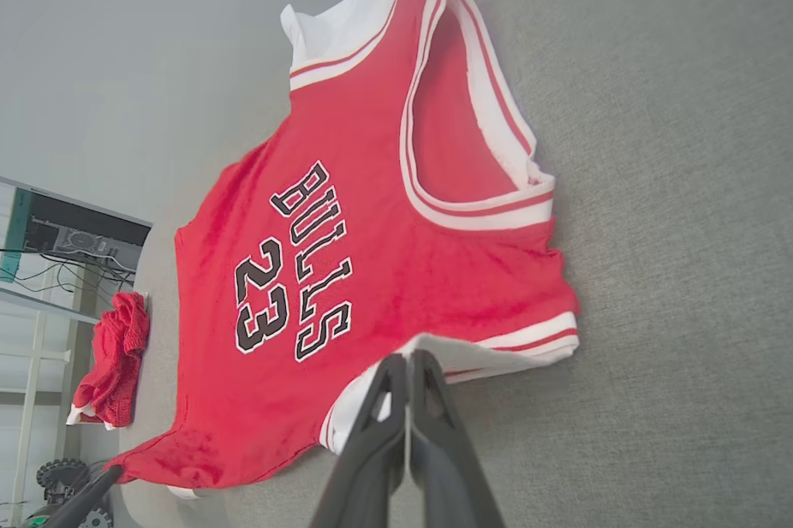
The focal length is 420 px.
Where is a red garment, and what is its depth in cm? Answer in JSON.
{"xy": [104, 394], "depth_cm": 56.2}
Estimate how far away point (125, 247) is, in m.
1.626
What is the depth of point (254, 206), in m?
0.384
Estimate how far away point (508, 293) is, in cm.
20.9
